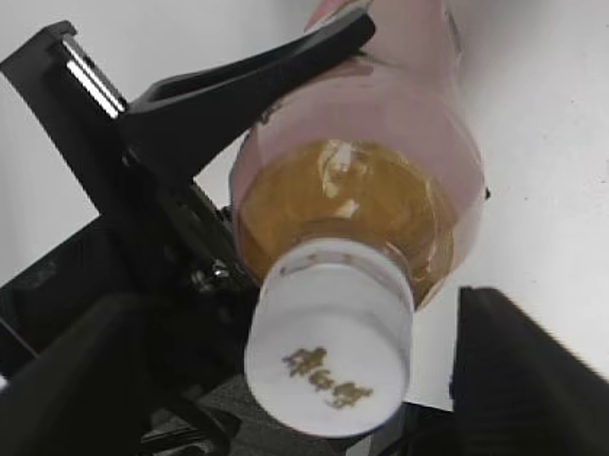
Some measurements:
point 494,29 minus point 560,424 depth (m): 0.223
